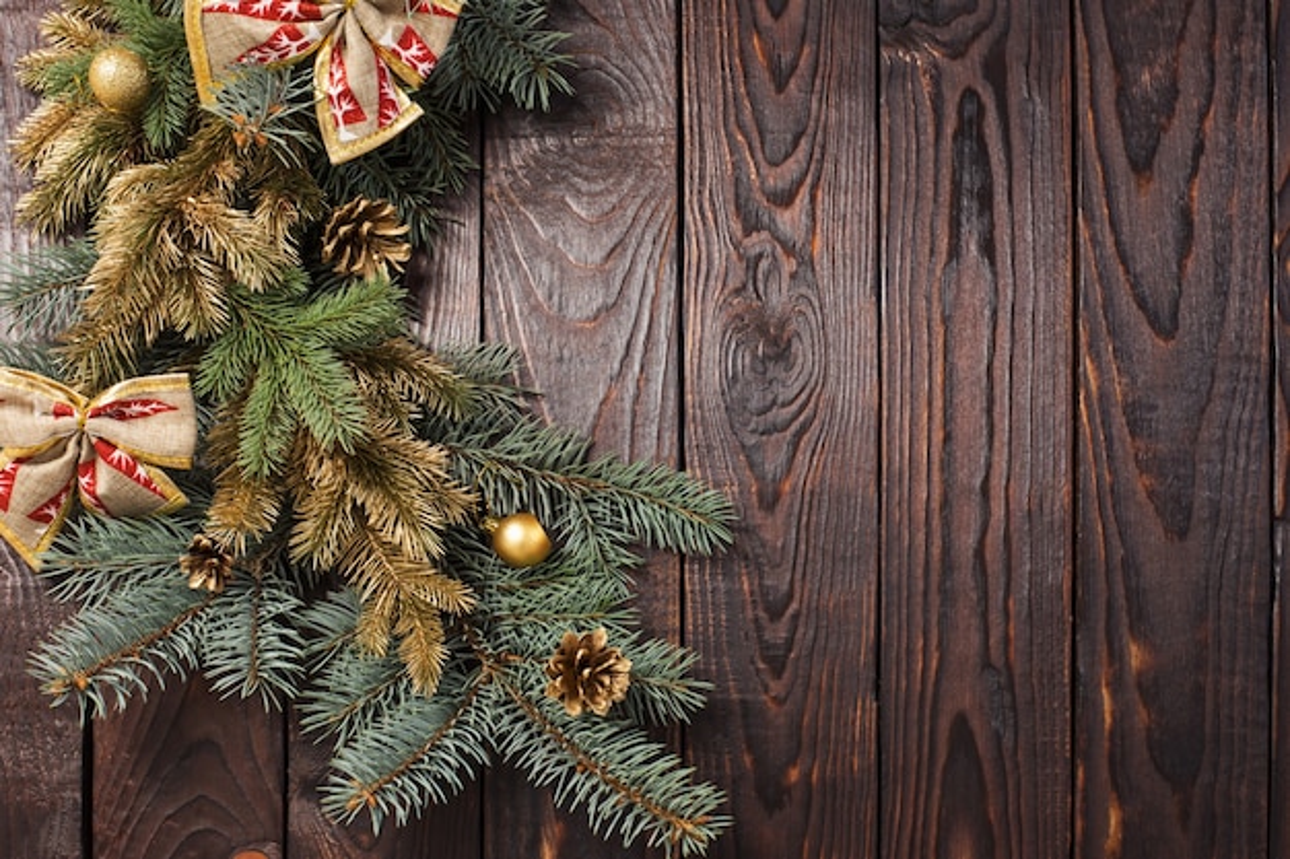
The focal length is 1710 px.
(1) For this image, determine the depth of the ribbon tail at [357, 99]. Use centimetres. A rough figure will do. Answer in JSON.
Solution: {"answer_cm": 85}
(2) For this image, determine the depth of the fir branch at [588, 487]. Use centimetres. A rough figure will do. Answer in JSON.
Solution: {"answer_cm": 91}
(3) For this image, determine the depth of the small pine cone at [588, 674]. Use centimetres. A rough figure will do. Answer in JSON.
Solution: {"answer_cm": 84}
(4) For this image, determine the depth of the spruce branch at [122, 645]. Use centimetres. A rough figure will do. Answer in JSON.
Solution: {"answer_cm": 85}
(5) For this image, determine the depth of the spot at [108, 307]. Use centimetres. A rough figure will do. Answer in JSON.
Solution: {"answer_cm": 84}
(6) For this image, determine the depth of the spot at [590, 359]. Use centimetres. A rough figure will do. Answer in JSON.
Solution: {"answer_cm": 94}
